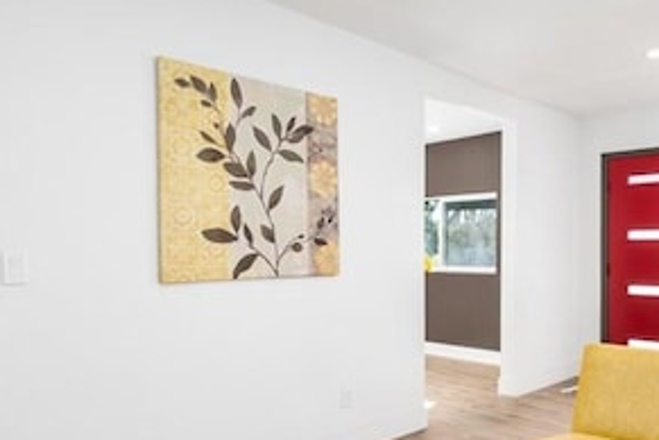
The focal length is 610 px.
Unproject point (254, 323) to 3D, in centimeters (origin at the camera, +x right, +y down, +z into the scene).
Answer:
(-36, 55, 329)

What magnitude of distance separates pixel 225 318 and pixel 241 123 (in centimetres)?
98

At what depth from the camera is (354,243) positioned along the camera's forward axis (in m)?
3.75

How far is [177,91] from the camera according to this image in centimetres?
306

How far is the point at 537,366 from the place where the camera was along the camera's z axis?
16.6 ft

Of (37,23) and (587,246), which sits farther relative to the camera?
(587,246)

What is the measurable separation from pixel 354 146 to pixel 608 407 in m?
2.09

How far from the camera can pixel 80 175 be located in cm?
282

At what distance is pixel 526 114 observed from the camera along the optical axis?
199 inches

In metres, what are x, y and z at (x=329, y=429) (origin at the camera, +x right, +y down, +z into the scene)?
(0.02, 1.23, 3.56)

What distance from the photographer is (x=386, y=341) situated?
3.89 meters

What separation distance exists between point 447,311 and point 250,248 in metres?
4.07

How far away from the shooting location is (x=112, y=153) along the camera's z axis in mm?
2897

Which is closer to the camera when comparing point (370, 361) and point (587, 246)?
point (370, 361)

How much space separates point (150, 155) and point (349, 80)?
4.35 feet

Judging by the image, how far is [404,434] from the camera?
3.92 m

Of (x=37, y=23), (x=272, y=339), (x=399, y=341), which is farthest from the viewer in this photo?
(x=399, y=341)

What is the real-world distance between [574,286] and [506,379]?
1255 mm

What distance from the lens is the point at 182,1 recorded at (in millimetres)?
3135

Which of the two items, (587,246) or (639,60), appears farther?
(587,246)

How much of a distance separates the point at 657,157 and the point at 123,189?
4.30m

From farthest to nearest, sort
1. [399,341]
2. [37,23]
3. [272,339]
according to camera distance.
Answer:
[399,341], [272,339], [37,23]

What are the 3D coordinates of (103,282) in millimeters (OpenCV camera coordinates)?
(-934, 279, 2845)
